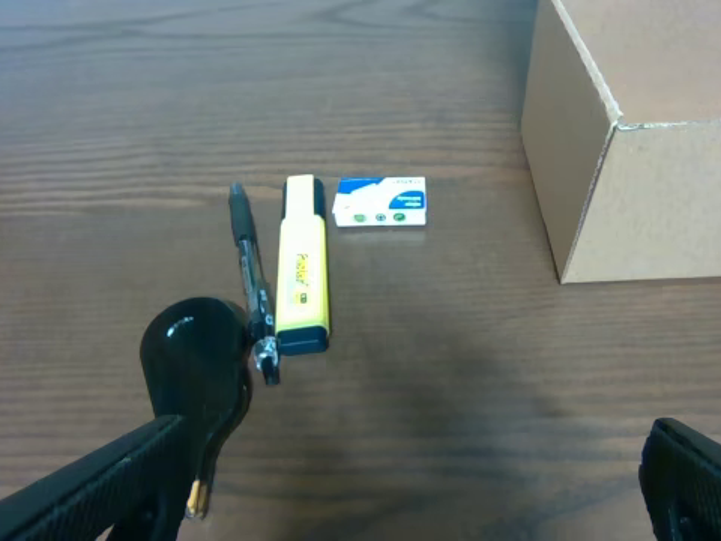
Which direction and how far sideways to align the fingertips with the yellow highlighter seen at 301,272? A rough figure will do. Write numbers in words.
left by two inches

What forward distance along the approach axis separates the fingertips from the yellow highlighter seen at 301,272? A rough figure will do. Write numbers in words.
six inches

